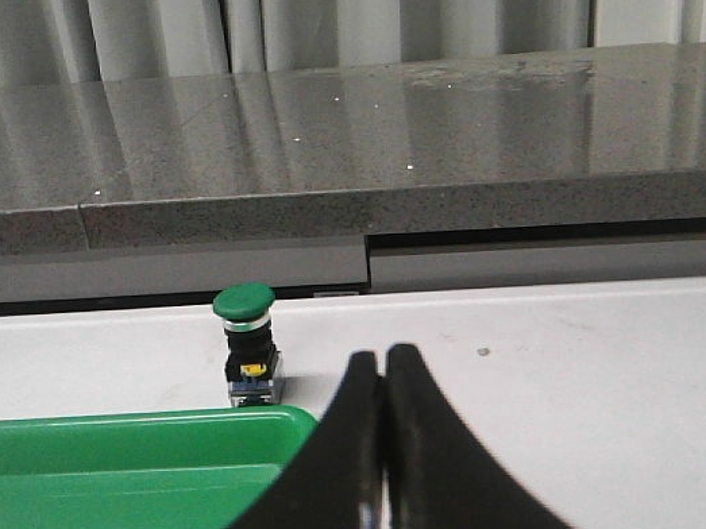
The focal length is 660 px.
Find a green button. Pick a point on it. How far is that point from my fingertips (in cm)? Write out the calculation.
Where the fingertips would meet: pixel (394, 398), depth ≈ 11.7 cm
Green button: pixel (249, 300), depth ≈ 41.4 cm
Forward = object depth - fingertip depth = 41.4 - 11.7 = 29.7 cm
Right of the fingertips ≈ -8.3 cm
Down from the fingertips ≈ 2.0 cm
Distance = √(forward² + right² + down²) = √(29.7² + (-8.3)² + 2.0²) = 30.9 cm
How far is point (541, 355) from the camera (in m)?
0.47
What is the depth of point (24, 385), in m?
0.48
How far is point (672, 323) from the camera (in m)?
0.49
